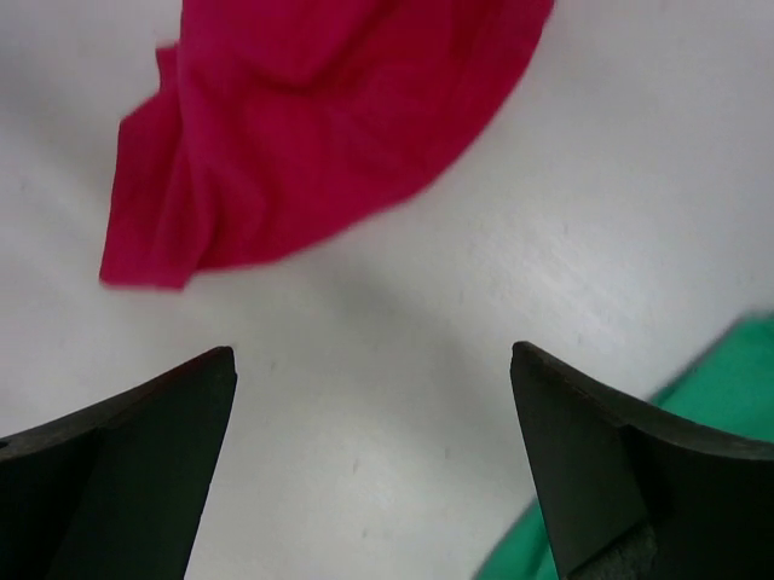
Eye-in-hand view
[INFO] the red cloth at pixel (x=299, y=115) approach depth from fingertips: 14 centimetres
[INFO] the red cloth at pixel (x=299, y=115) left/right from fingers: left by 4 centimetres
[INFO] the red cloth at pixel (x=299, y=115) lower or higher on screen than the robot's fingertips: higher
